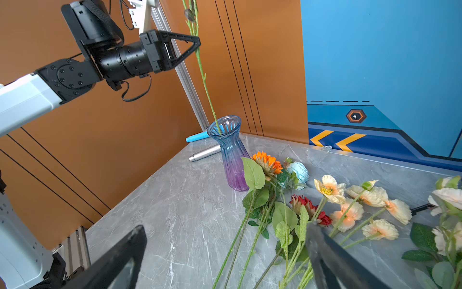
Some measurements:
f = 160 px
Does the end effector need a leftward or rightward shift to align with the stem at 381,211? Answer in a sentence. The side of the gripper that the stem at 381,211 is on is the right.
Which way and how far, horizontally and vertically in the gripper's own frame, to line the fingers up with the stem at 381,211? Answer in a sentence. The sideways and vertical offset from the gripper's axis to the stem at 381,211 is 343 mm right and 203 mm down.
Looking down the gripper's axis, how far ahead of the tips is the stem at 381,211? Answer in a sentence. Counting only the direction the gripper points, the stem at 381,211 is ahead of the jaw tips by 197 mm.
